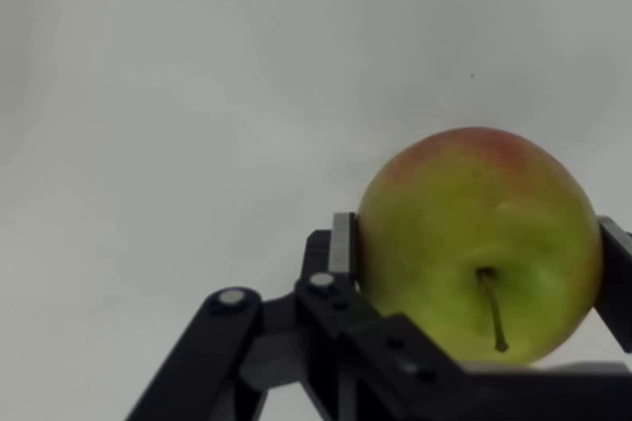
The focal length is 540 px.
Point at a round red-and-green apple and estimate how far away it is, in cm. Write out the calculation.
Position in the image: (480, 233)
Edges: (375, 176), (588, 310)
Size in the image = √((588 - 375)² + (310 - 176)²) = 252 px
True size ≈ 6.7 cm
Depth = focal length · true size / size in the image = 540 · 6.7 / 252 = 14.4 cm
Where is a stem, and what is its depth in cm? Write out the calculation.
Position in the image: (486, 272)
Edges: (484, 268), (505, 351)
Size in the image = √((505 - 484)² + (351 - 268)²) = 86 px
True size ≈ 2.1 cm
Depth = focal length · true size / size in the image = 540 · 2.1 / 86 = 13.2 cm
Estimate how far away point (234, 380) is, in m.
0.097
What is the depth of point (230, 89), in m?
0.191
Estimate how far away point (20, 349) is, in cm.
21.3
